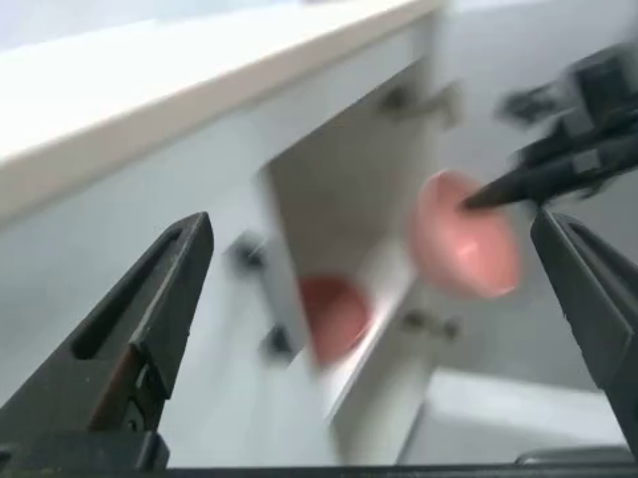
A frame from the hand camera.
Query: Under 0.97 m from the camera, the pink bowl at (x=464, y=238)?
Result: Yes
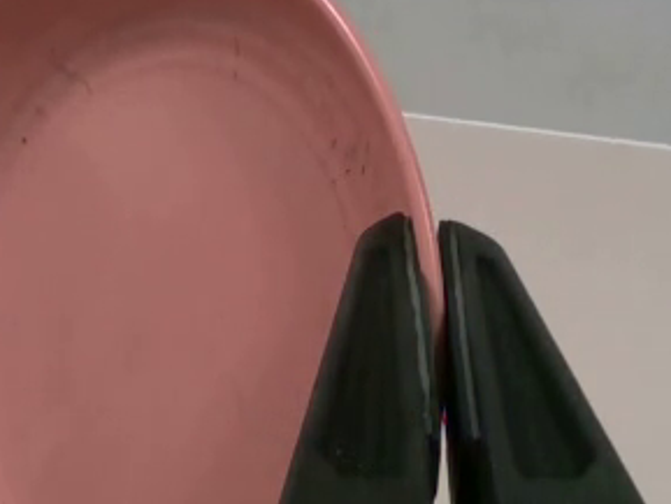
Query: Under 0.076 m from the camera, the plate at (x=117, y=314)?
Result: No
